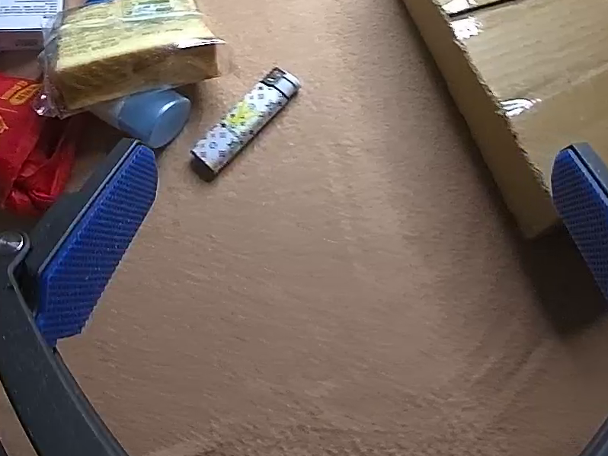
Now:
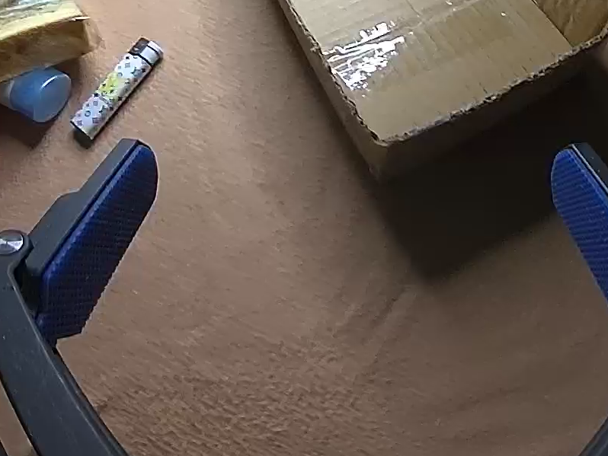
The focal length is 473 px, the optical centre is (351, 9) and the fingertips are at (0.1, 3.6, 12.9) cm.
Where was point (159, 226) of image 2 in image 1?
[295, 274]
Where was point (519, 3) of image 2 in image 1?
out of view
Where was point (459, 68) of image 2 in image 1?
[601, 131]
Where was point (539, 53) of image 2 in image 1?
out of view
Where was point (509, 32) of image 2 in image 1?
out of view
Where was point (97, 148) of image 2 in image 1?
[222, 183]
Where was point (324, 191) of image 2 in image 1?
[471, 246]
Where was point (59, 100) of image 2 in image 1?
[174, 125]
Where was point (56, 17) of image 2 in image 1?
[184, 36]
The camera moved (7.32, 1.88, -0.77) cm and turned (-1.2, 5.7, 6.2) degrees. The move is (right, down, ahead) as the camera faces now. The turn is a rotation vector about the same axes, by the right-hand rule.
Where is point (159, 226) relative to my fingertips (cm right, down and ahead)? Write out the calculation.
In image 1: (295, 274)
Lens distortion: too large to triangulate
Estimated depth ≈ 23.9 cm
Right of the camera ≈ -11.3 cm
Down from the camera ≈ 12.7 cm
From the fingertips = (right, down, depth) - fingertips = (-11.3, 12.7, 23.9) - (0.1, 3.6, 12.9) = (-11.4, 9.1, 11.0) cm
Between the fingers? no
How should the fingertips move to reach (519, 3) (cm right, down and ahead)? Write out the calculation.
In image 1: out of view, so can't triangulate
Estimated depth ≈ 31.9 cm
Right of the camera ≈ 11.8 cm
Down from the camera ≈ -0.4 cm
From the fingertips = (right, down, depth) - fingertips = (11.8, -0.4, 31.9) - (0.1, 3.6, 12.9) = (11.7, -4.0, 19.0) cm
Between the fingers? no
